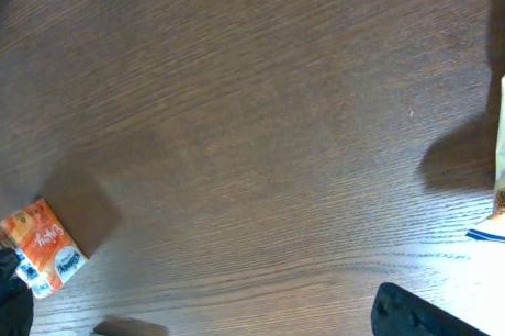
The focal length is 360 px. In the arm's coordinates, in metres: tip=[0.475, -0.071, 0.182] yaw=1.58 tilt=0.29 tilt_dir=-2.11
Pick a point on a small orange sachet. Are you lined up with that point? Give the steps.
Small orange sachet: pixel (30, 232)
Going straight down, the gripper lands at: (264, 150)
Offset right in the image ≈ -0.190 m
Offset up in the image ≈ -0.075 m
Image right, in the arm's axes = (cos(yaw), sin(yaw)) = (cos(1.58), sin(1.58)) = (-0.009, 1.000)
Image up, in the arm's axes = (-sin(yaw), cos(yaw)) = (-1.000, -0.009)
Move = offset right * image right + offset up * image up = -0.190 * (-0.009, 1.000) + (-0.075) * (-1.000, -0.009) = (0.077, -0.189) m
New position = tip + move = (0.475, -0.071) + (0.077, -0.189) = (0.552, -0.260) m
Length of the move = sqrt(0.077^2 + (-0.189)^2) = 0.204 m
Lined up (within 0.02 m)? 0.204 >= 0.02, so no
